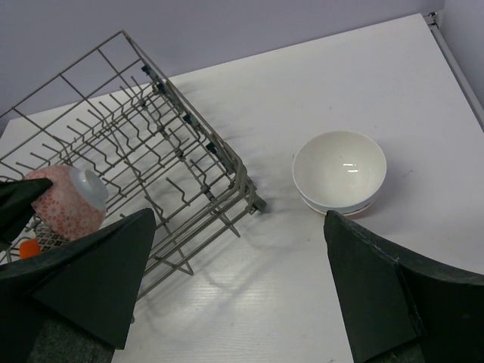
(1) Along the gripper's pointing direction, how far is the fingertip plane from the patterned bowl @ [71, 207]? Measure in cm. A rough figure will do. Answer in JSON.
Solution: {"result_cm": 12}
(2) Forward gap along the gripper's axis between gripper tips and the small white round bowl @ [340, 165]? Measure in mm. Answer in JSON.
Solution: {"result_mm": 228}
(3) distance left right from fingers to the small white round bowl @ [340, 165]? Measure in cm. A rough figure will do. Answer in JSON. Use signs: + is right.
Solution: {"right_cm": 14}
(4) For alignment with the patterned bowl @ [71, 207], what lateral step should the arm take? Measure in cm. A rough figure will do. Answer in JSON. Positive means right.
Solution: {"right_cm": -21}
